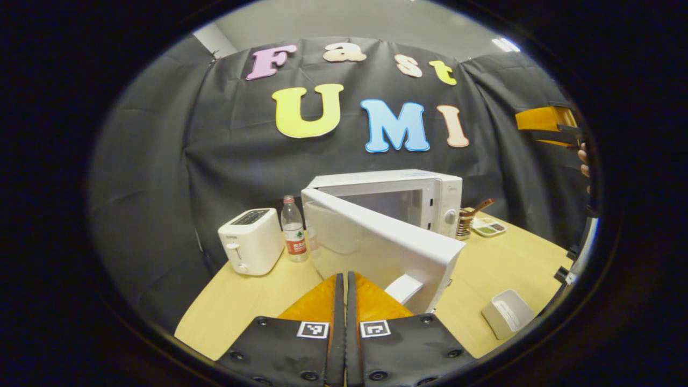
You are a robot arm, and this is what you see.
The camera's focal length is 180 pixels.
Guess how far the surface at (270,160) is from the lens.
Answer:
69.9 centimetres
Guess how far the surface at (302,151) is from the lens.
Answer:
72.0 centimetres
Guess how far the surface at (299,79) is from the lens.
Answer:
67.1 centimetres
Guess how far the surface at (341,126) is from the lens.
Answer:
73.3 centimetres
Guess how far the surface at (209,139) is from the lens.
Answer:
61.5 centimetres
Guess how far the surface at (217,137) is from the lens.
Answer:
62.5 centimetres
